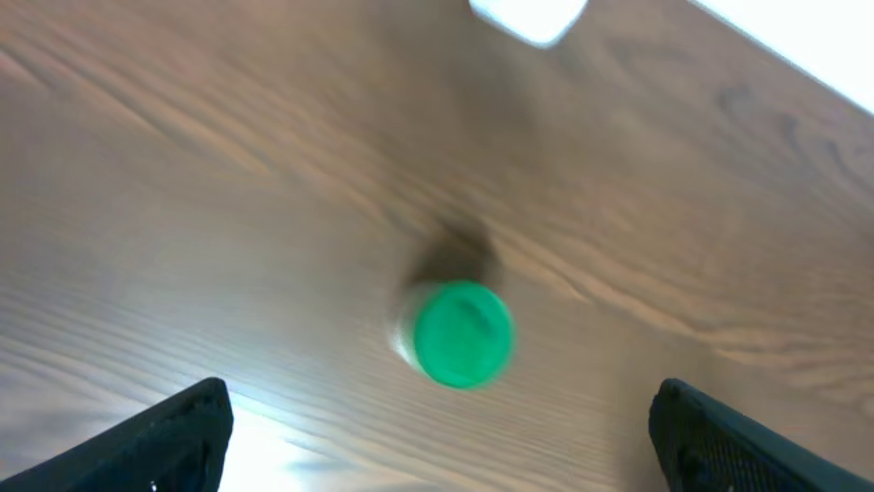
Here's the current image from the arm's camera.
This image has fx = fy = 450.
Distance from the claw tips to the green cap at <462, 321> is estimated at 187 mm.
